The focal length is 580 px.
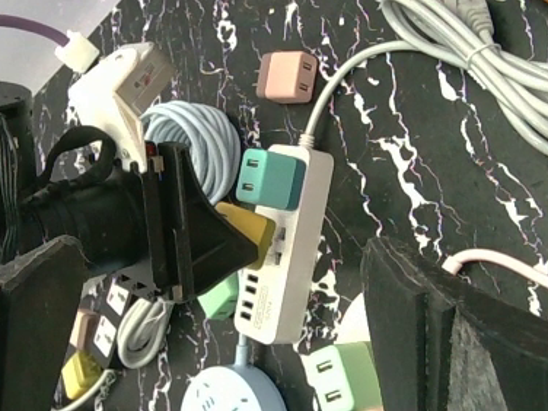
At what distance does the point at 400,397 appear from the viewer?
118 millimetres

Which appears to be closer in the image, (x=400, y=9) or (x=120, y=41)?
(x=400, y=9)

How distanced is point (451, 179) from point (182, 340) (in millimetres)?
313

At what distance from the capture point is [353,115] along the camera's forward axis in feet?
1.506

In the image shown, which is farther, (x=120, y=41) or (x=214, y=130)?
(x=120, y=41)

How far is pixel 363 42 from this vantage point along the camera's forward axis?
1.513ft

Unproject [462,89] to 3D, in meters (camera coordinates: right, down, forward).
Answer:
(0.130, -0.080, 0.397)

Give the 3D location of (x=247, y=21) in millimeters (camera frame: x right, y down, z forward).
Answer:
(-27, -184, 564)

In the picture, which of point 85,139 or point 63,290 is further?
point 85,139

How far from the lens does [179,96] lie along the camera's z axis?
62.6 cm

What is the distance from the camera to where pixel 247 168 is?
1.396 feet

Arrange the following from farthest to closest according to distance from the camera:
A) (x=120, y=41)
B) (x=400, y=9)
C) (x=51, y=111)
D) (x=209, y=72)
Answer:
(x=51, y=111), (x=120, y=41), (x=209, y=72), (x=400, y=9)

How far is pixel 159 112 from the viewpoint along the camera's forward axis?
0.522 meters

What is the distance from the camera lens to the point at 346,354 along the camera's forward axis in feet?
1.176

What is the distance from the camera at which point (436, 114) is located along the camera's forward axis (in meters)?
0.409

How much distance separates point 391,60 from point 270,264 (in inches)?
7.28

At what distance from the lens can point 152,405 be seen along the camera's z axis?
592 mm

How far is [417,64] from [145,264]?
0.800 ft

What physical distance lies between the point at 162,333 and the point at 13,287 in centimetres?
49.4

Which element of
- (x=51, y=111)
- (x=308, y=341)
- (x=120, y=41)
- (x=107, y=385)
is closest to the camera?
(x=308, y=341)

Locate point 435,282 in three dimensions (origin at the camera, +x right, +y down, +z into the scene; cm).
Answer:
(3.0, 1.4, 10.9)

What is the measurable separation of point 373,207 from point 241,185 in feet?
0.332

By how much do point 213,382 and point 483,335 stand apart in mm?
435
